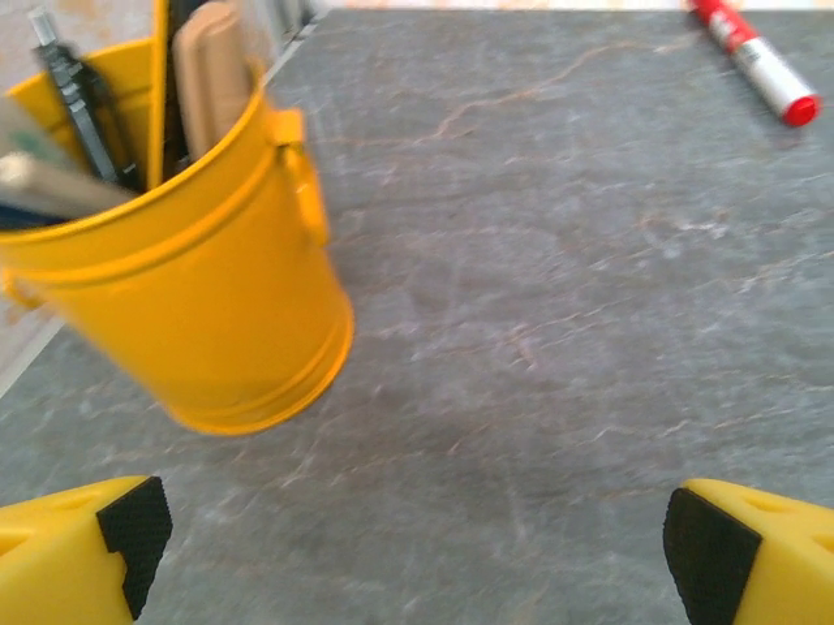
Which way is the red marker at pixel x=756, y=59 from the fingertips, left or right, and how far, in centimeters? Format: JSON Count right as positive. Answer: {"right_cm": 19.3}
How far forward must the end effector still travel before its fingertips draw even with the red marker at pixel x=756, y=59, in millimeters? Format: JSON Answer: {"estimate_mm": 260}
